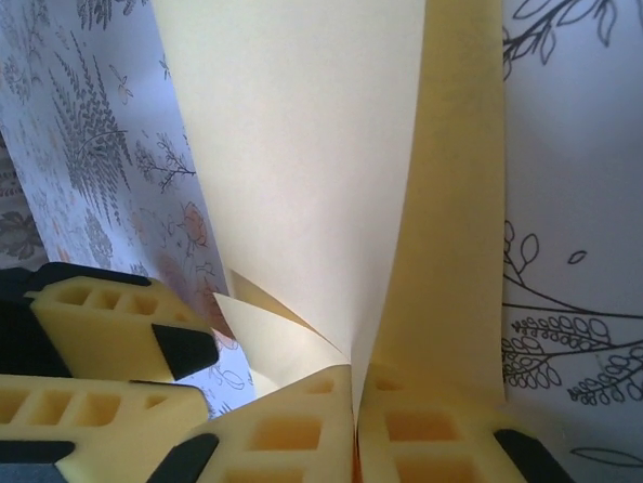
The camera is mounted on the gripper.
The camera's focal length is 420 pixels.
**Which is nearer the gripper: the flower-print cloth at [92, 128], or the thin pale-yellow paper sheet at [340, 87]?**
The thin pale-yellow paper sheet is nearer.

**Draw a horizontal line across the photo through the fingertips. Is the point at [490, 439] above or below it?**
In the photo, the point at [490, 439] is below the fingertips.

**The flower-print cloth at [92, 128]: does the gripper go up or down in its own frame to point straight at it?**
The gripper should go up.

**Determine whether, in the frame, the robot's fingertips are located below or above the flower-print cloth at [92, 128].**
In the frame, the robot's fingertips are below the flower-print cloth at [92, 128].

